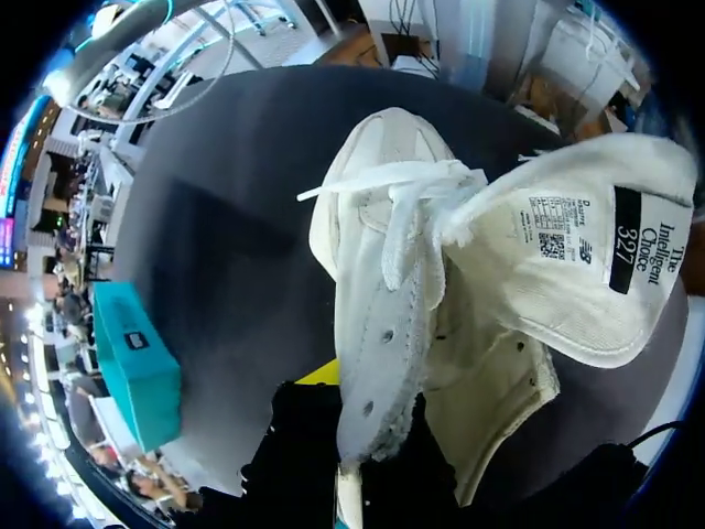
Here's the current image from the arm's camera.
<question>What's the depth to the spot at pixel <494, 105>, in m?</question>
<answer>0.21 meters, roughly.</answer>
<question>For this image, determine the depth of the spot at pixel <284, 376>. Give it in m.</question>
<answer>It's roughly 0.28 meters from the lens.</answer>
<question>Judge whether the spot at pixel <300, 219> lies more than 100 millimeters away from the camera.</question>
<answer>yes</answer>
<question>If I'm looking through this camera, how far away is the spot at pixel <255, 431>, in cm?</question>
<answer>Somewhere near 30 centimeters.</answer>
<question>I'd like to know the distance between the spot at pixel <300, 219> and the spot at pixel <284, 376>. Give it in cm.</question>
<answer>21 centimeters or so.</answer>
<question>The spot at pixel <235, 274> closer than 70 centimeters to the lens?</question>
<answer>yes</answer>
